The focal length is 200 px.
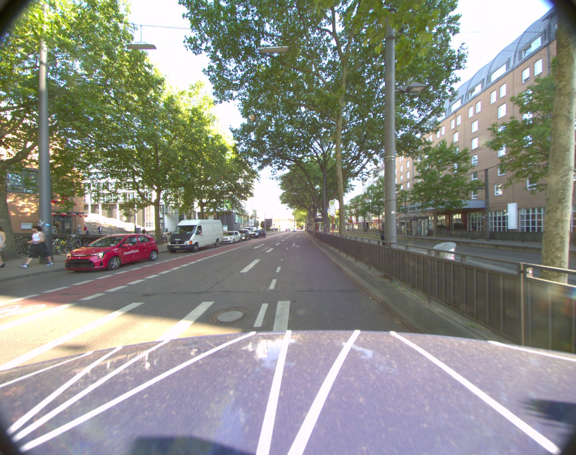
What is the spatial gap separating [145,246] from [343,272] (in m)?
9.72

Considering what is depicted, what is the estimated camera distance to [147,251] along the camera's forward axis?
1037 cm

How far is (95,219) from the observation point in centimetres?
5417

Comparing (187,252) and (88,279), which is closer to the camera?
(88,279)

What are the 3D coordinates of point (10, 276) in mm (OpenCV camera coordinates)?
(-10517, 1749, 7625)

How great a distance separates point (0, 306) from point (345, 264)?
982cm

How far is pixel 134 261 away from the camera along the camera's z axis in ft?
31.0

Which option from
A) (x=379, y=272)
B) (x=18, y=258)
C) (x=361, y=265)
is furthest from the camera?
(x=18, y=258)

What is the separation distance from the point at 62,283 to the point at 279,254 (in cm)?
936

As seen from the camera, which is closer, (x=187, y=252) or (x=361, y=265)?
(x=361, y=265)

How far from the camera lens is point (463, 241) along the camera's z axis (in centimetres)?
1759

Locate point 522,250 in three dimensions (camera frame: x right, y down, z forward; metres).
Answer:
(13.93, 1.25, 12.05)

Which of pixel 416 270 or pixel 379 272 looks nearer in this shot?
pixel 416 270

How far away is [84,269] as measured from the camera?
780 centimetres

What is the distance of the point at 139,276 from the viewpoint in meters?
7.69

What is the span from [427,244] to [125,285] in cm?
2152

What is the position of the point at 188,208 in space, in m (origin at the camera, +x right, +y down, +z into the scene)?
(-16.19, -3.35, 32.64)

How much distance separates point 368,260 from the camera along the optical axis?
6.28 meters

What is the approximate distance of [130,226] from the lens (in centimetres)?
5677

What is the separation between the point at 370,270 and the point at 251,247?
13716mm

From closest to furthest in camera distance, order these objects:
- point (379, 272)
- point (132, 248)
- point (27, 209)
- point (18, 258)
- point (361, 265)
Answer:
point (379, 272) → point (361, 265) → point (132, 248) → point (18, 258) → point (27, 209)

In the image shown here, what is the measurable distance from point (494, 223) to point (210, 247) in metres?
39.8

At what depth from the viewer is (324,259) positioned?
10.3 meters
